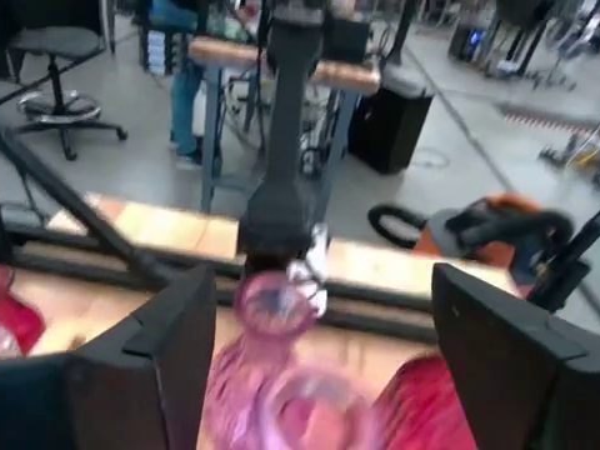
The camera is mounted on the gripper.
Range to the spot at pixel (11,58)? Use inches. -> 114.5 inches
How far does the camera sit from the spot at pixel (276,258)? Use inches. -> 19.2 inches
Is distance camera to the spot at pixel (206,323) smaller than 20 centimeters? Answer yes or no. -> yes
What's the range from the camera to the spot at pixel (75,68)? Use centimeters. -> 346.3 centimeters
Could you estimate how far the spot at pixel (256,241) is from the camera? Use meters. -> 0.461 meters
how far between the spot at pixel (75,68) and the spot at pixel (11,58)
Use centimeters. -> 59.9 centimeters
